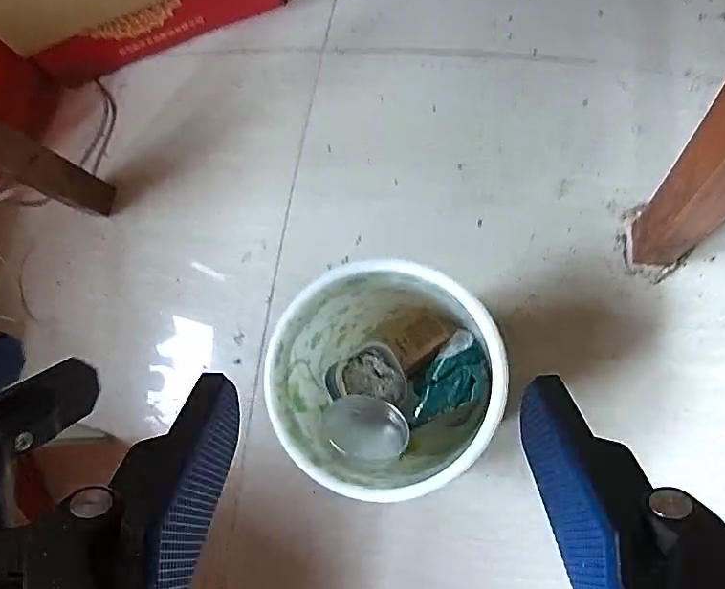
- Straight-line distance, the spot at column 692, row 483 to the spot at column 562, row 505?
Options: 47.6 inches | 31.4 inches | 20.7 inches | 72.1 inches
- 20.7 inches
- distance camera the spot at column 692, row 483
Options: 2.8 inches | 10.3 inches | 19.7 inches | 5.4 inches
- 19.7 inches
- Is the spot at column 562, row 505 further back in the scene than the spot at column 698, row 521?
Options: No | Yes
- Yes
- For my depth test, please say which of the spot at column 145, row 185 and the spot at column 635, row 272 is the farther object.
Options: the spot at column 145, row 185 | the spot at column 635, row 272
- the spot at column 145, row 185
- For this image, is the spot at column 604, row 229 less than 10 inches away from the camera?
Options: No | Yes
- No
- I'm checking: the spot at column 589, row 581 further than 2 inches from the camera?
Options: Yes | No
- Yes
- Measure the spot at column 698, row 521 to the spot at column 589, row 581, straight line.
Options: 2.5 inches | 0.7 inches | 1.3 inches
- 0.7 inches
